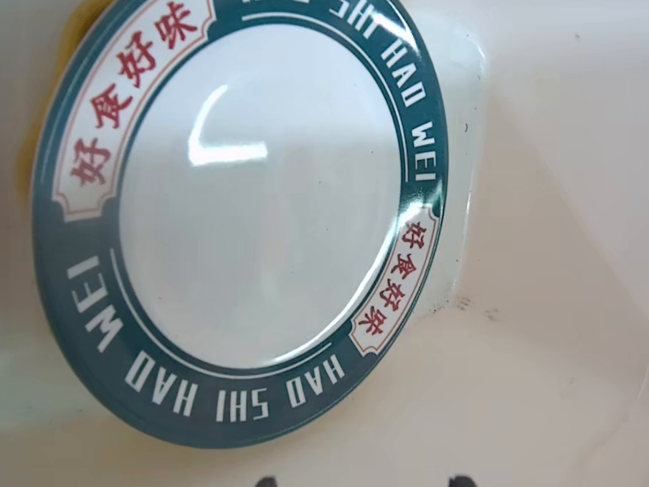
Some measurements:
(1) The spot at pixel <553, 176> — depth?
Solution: Estimated at 28.7 cm.
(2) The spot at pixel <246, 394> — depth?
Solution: Estimated at 20.8 cm.
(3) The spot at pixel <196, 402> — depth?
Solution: Estimated at 19.2 cm.
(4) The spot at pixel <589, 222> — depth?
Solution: Estimated at 27.1 cm.
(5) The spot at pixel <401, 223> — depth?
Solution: Estimated at 24.8 cm.
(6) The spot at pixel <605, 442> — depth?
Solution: Estimated at 24.2 cm.
